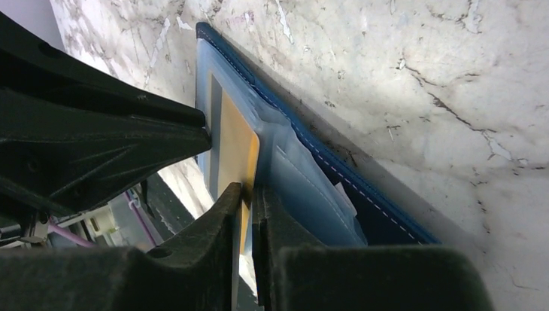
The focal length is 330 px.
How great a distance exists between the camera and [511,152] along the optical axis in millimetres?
78

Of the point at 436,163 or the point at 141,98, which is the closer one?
the point at 436,163

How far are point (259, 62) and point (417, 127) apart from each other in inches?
2.88

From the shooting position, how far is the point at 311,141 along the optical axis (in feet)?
0.392

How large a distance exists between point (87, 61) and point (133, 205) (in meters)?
0.225

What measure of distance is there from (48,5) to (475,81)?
68.5 centimetres

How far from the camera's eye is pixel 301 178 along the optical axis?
122 millimetres

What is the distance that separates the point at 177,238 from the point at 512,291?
9.1 centimetres

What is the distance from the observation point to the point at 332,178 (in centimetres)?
11.4

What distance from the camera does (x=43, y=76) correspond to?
134 millimetres

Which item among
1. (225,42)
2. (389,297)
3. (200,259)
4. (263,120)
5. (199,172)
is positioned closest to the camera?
(389,297)

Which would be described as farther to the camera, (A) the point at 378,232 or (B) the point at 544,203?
(A) the point at 378,232

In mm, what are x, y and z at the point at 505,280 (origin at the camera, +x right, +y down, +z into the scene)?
(63, 34, 90)

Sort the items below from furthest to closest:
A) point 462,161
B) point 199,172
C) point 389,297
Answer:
point 199,172 > point 462,161 > point 389,297

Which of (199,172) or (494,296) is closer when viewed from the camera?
(494,296)

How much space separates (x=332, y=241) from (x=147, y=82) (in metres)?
0.220

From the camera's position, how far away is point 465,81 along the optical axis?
0.080m

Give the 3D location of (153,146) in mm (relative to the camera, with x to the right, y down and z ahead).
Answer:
(-60, -4, 158)

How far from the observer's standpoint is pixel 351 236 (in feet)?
0.363

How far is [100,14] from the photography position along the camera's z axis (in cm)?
30.9

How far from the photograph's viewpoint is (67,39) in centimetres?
51.2

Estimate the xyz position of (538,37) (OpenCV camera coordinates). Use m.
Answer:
(0.054, -0.024, 0.066)

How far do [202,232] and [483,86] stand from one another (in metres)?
0.078
